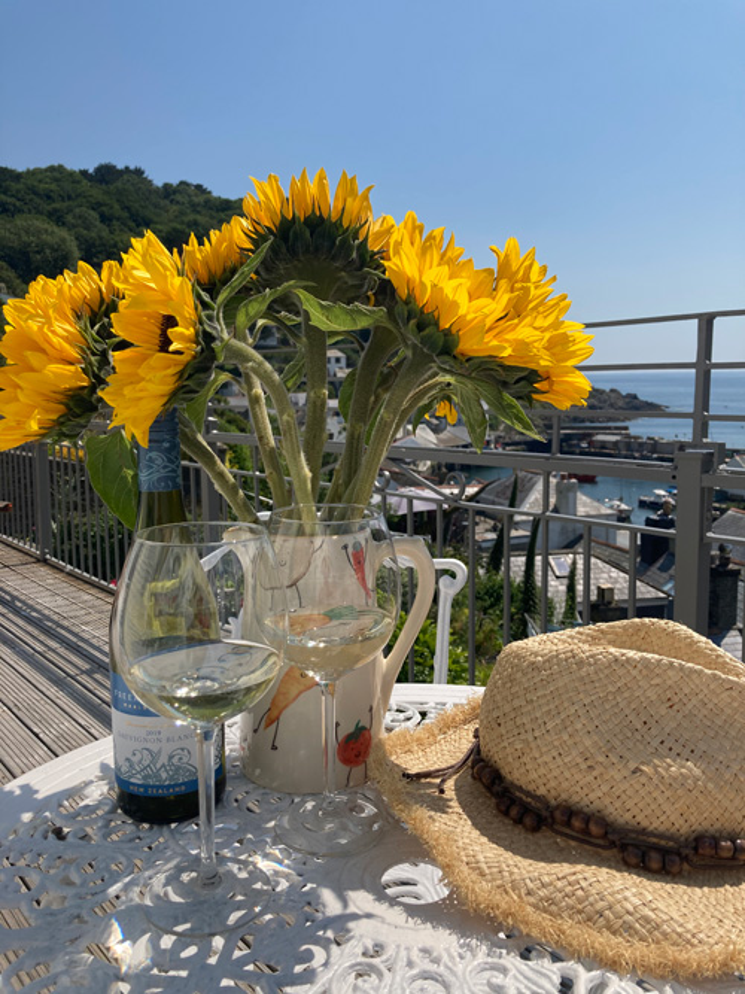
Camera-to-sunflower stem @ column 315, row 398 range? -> ~27.7 inches.
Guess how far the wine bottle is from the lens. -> ~25.8 inches.
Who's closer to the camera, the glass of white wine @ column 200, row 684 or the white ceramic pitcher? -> The glass of white wine.
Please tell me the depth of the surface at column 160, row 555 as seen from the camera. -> ~22.1 inches.
